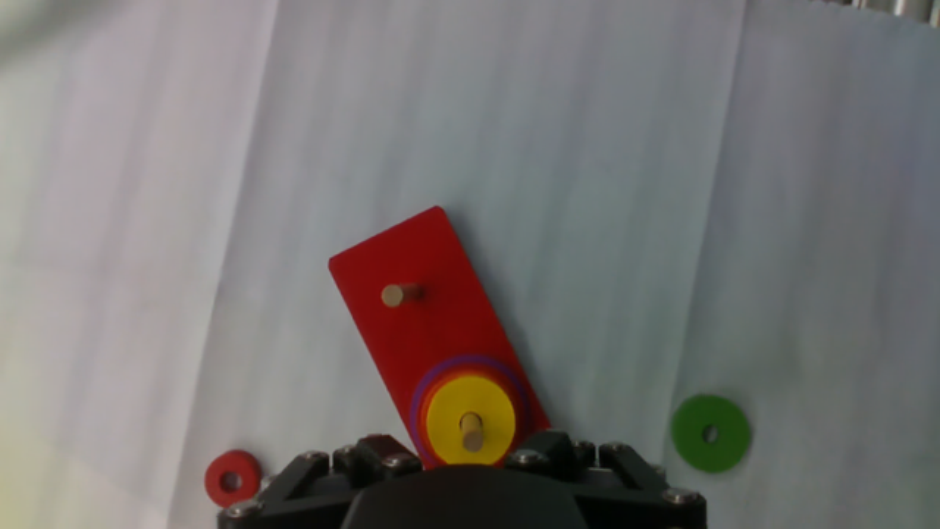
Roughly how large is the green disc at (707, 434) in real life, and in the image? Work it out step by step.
Physical size ≈ 3.5 cm
Edges: (671, 434), (749, 434)
Size in the image = 749 − 671 = 78 px
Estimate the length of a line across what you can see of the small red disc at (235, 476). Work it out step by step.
Physical size ≈ 2.5 cm
Edges: (206, 488), (258, 467)
Size in the image = √((258 − 206)² + (488 − 467)²) = 56 px
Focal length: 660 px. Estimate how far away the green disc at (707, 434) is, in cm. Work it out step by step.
Distance from the camera = focal length × physical size ÷ size in the image = 660 × 3.5 ÷ 78 = 29.6 cm
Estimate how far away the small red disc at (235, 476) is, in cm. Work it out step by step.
Distance from the camera = focal length × physical size ÷ size in the image = 660 × 2.5 ÷ 56 = 29.5 cm
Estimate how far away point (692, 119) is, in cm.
31.6
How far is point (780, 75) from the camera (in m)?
0.318
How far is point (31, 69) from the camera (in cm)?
31.3
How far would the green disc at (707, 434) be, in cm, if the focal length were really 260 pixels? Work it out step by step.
Distance from the camera = focal length × physical size ÷ size in the image = 260 × 3.5 ÷ 78 = 11.7 cm
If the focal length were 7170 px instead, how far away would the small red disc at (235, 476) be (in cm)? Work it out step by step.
Distance from the camera = focal length × physical size ÷ size in the image = 7170 × 2.5 ÷ 56 = 320.1 cm
